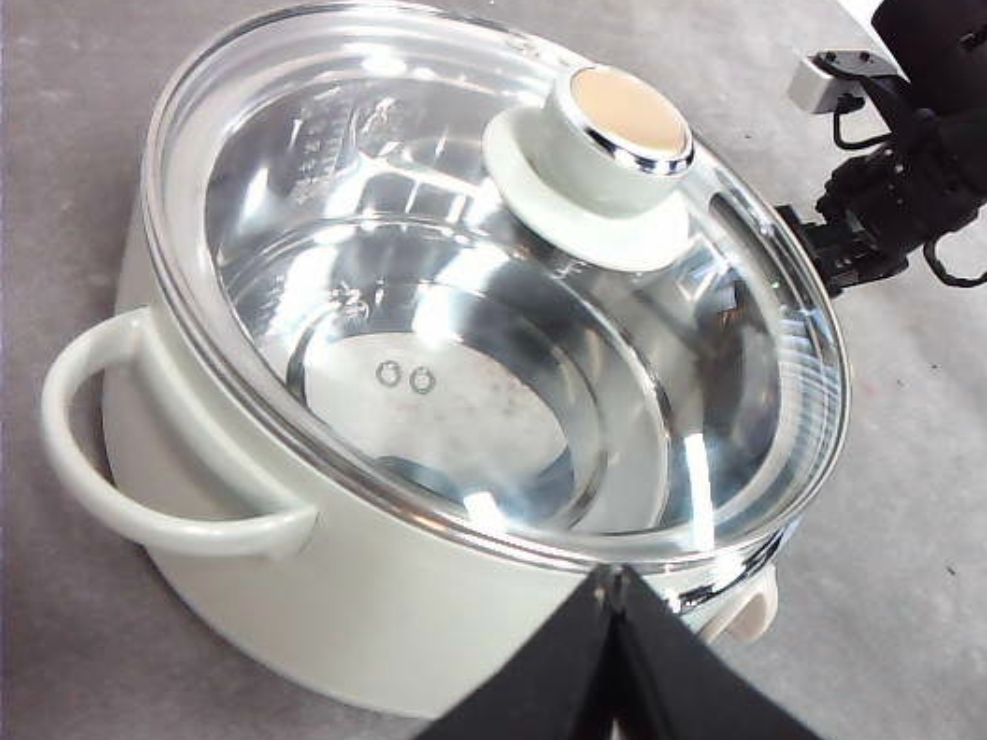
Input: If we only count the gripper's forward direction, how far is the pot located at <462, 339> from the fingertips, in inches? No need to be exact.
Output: 12 in.
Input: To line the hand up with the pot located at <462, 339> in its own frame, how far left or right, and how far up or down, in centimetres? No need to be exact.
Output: 7 cm left, 3 cm down.
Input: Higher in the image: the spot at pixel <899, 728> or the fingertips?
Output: The fingertips.
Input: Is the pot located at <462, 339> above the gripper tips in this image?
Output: Yes.
